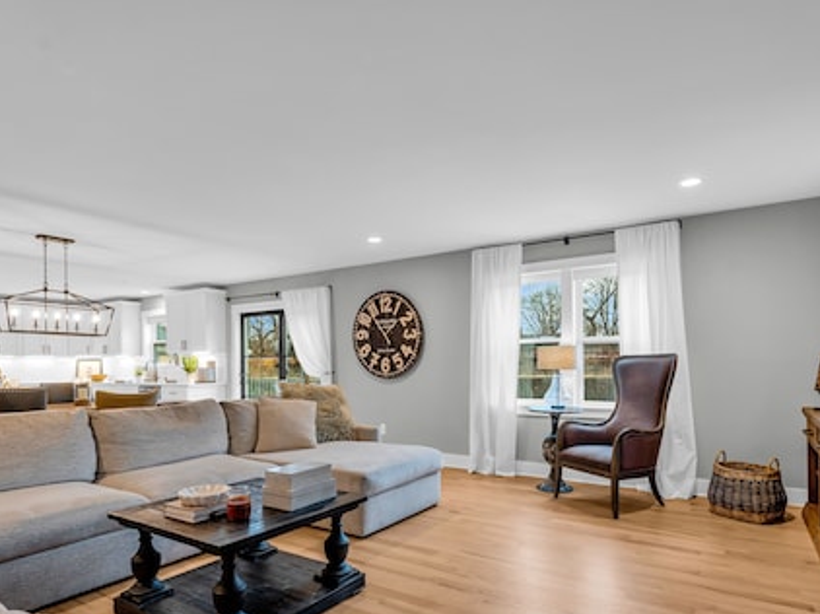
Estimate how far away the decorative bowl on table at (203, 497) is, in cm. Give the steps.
Endpoints: (177, 495), (228, 495)
True size ≈ 21.6 cm
Size in the image = 228 - 177 = 51 px
Focal length ≈ 530 px
Distance from the camera = focal length * true size / size in the image = 530 * 21.6 / 51 = 224.5 cm
